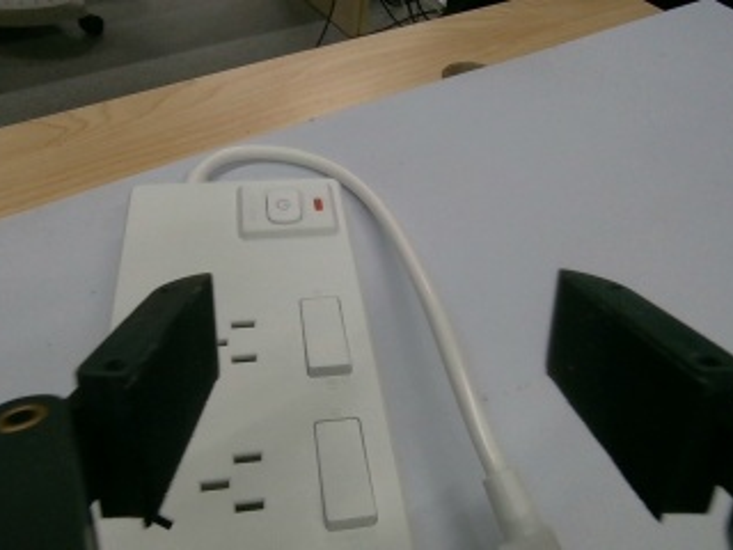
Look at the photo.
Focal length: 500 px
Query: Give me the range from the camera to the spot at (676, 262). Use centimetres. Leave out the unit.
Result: 24.5
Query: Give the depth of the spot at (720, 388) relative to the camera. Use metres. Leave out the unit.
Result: 0.067
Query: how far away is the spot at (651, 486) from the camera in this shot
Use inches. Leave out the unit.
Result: 3.0
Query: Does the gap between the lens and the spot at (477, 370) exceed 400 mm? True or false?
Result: false
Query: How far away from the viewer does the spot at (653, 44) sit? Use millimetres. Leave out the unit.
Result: 391
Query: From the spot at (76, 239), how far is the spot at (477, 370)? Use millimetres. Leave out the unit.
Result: 175
